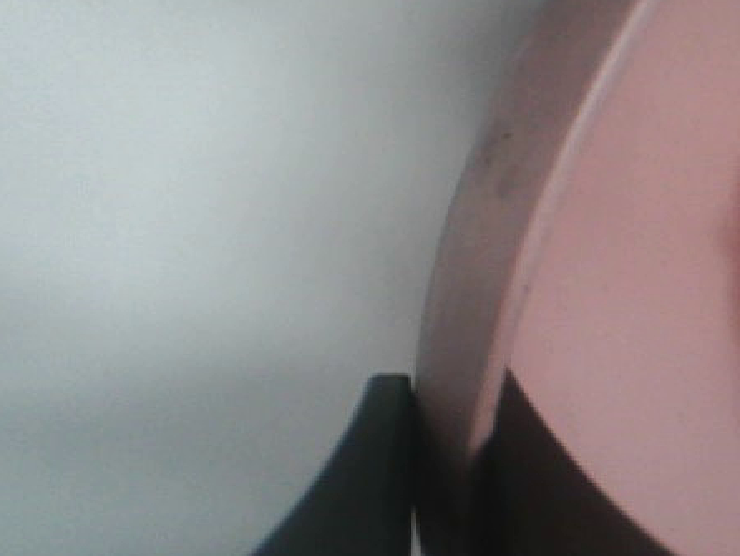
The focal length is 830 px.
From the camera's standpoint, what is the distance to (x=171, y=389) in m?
0.206

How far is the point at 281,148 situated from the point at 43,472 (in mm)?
91

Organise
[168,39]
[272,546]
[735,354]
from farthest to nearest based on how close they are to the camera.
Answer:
1. [168,39]
2. [735,354]
3. [272,546]

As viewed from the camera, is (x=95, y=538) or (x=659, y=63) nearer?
(x=659, y=63)

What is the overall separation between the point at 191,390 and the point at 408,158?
0.083m

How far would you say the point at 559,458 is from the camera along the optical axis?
90 millimetres

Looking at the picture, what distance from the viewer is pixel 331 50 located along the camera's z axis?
8.26 inches

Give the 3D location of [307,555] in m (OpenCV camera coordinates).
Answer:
(-0.005, 0.024, 0.074)

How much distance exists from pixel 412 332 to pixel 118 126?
9.9cm

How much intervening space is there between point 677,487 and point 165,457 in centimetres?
12.1

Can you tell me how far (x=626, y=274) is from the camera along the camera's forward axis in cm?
13.0

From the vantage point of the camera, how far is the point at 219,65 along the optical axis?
196 millimetres

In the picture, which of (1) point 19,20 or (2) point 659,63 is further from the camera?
(1) point 19,20

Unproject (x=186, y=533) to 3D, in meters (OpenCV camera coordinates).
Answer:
(-0.046, 0.064, 0.218)

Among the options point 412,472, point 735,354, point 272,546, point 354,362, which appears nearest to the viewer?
point 272,546

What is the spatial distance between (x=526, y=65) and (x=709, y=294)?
0.069 meters

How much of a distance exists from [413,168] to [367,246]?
26 mm

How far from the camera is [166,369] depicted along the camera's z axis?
0.204 meters

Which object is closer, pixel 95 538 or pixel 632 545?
pixel 632 545

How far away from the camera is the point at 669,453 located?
0.145 metres

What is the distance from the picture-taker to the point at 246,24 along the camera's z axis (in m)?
0.197

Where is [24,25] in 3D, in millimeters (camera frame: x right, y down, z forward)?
(-72, -52, 175)

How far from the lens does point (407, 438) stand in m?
0.098
